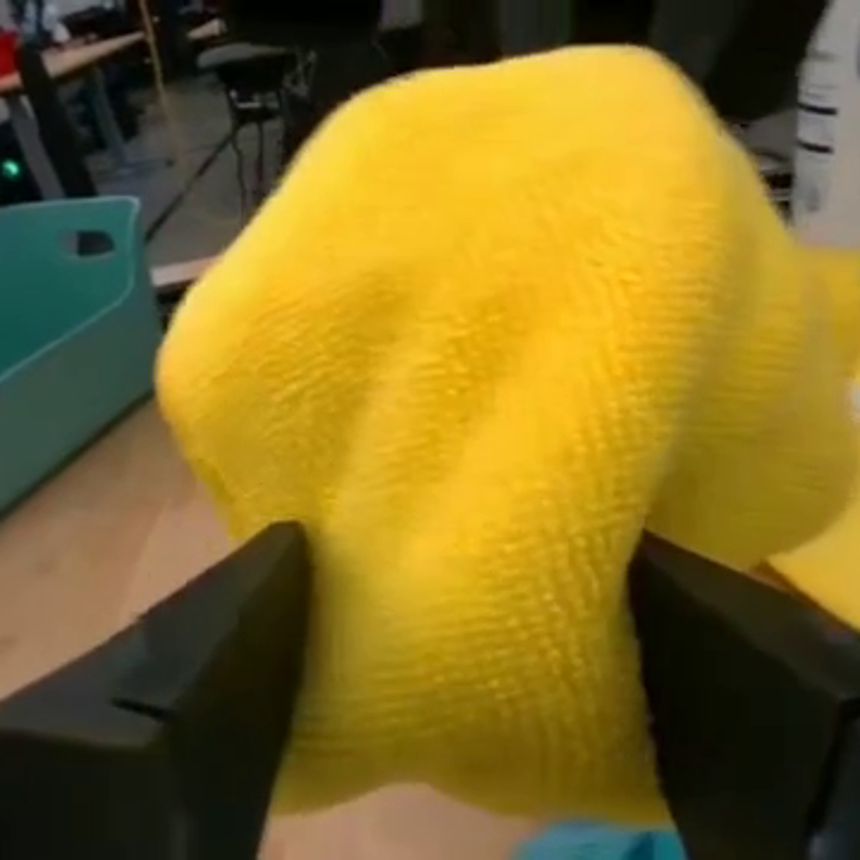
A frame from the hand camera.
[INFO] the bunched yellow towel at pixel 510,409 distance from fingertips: 3 cm
